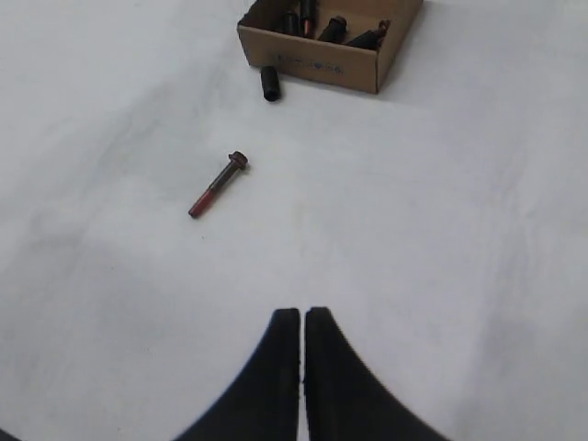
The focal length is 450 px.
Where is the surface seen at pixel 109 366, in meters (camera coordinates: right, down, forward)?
(-0.146, 0.127, 0.349)

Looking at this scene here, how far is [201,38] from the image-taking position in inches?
20.72

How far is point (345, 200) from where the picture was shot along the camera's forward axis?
39.1 cm

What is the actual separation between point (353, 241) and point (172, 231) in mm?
161

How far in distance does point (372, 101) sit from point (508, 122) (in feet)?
0.407

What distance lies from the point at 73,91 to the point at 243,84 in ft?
0.657

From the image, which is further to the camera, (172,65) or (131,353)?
(172,65)

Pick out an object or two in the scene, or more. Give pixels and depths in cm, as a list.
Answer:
- bolt (219, 185): 41.2 cm

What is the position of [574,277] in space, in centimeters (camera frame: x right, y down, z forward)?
(20.0, 5.6, 32.9)

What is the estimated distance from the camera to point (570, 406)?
11.37 inches

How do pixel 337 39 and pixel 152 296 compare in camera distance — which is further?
pixel 337 39

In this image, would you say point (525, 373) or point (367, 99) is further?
point (367, 99)

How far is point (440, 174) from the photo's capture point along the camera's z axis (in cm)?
38.9

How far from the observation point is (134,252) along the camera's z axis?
39.6cm

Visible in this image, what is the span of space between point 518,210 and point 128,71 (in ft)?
1.412

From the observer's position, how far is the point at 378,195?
38.8 cm

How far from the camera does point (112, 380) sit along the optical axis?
0.343 meters

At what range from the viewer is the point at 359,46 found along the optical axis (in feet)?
1.502
